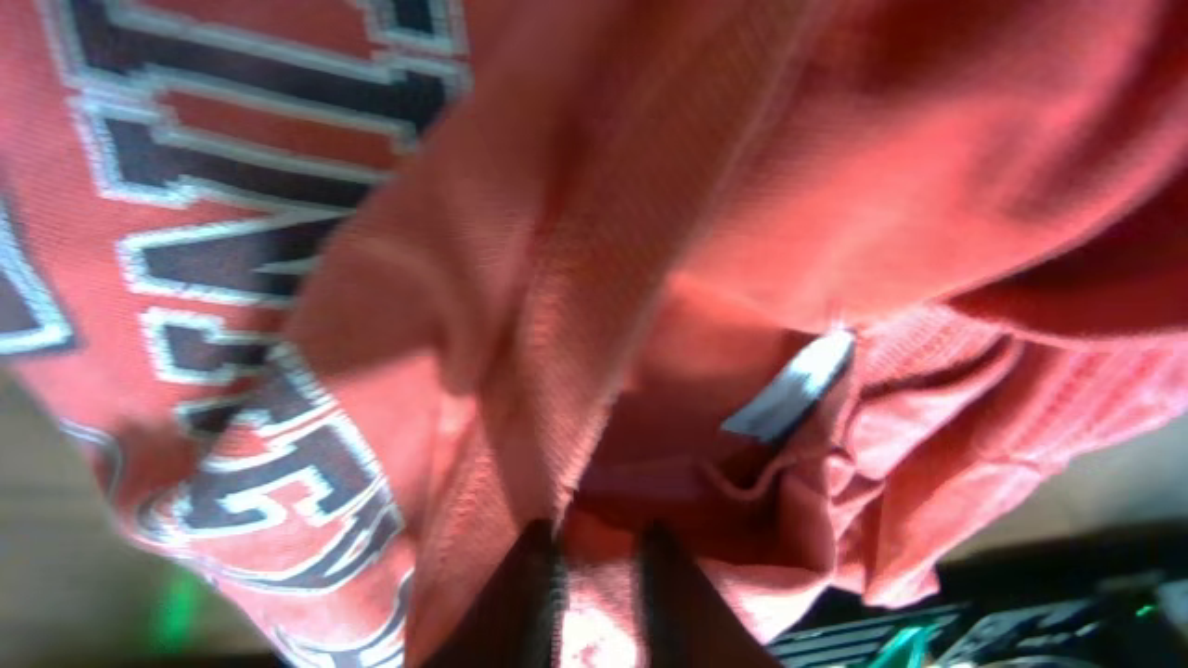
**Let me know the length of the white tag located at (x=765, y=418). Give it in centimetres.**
3.0

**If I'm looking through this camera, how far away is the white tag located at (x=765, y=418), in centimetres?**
12.4

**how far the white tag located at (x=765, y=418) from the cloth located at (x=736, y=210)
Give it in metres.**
0.057

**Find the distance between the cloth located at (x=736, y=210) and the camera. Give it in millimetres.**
80

